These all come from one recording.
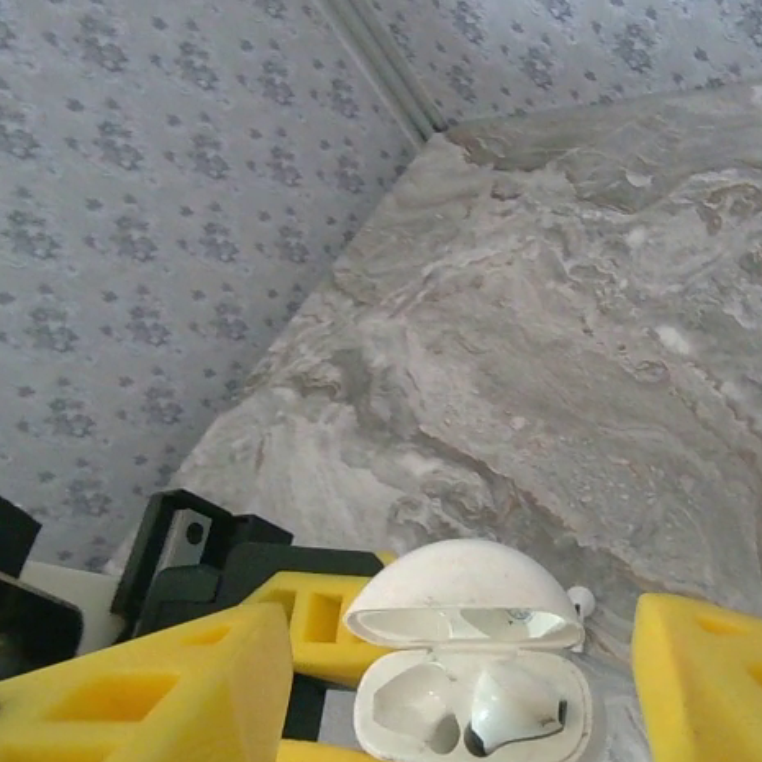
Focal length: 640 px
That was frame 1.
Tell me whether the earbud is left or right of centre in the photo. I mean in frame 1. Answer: right
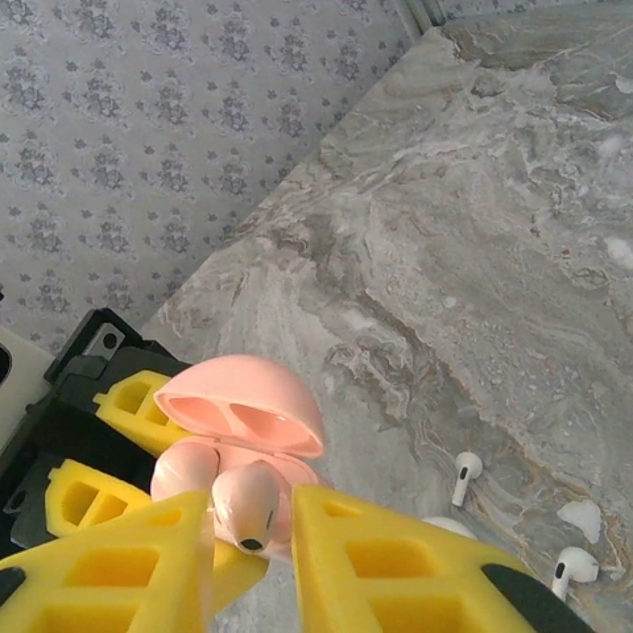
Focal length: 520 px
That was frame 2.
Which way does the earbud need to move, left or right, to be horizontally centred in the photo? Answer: left
